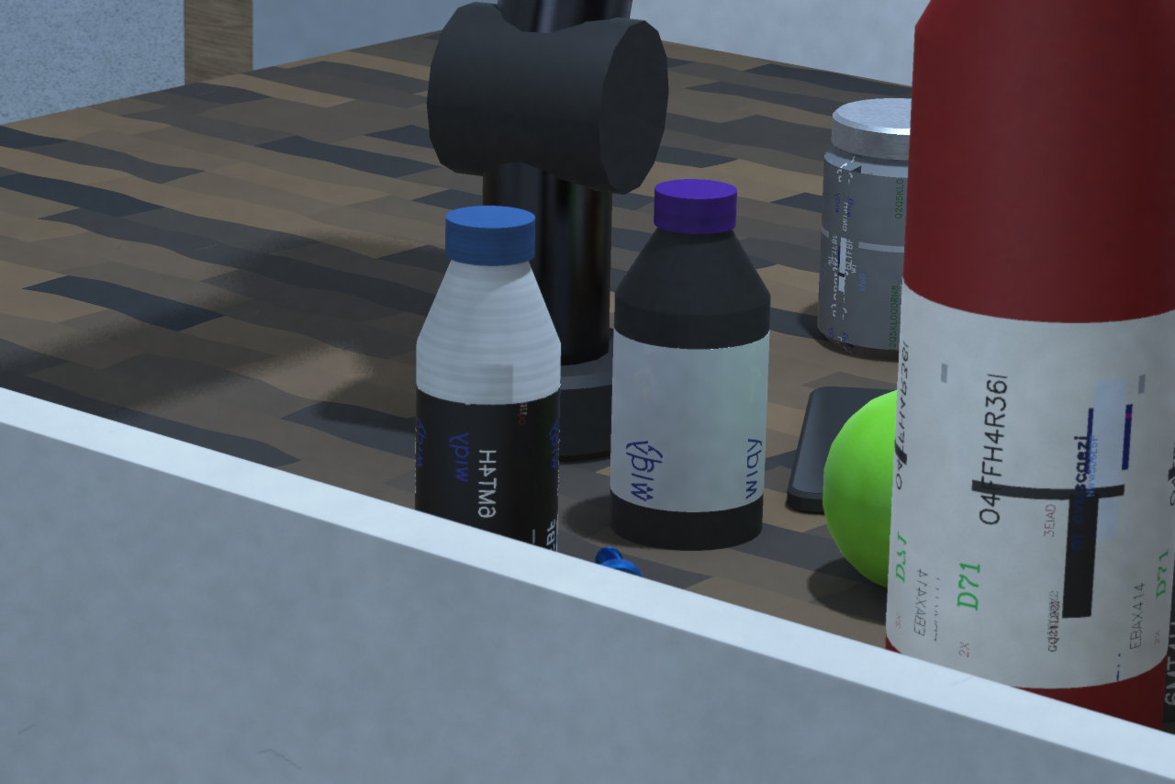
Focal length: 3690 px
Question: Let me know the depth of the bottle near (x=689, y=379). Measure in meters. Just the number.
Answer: 1.33

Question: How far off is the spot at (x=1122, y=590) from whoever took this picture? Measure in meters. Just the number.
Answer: 1.11

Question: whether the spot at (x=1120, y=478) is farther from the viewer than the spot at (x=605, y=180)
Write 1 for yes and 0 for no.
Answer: 0

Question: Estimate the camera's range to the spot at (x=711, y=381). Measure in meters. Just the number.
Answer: 1.33

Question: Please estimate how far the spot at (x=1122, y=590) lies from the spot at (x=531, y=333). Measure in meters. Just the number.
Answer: 0.23

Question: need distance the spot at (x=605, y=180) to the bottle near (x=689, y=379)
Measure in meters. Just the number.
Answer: 0.12

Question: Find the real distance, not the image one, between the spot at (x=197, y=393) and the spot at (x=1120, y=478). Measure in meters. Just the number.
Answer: 0.53

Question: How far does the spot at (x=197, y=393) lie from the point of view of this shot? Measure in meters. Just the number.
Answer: 1.52

